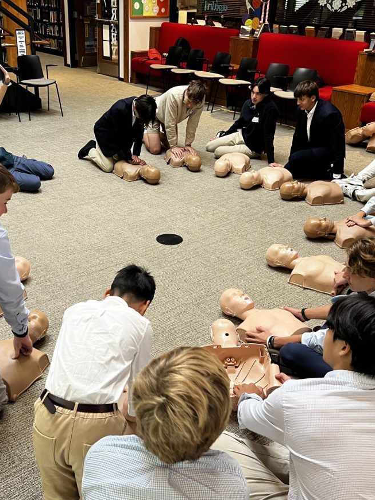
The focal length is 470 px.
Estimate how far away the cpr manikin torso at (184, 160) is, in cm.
497.7
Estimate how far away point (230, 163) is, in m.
4.875
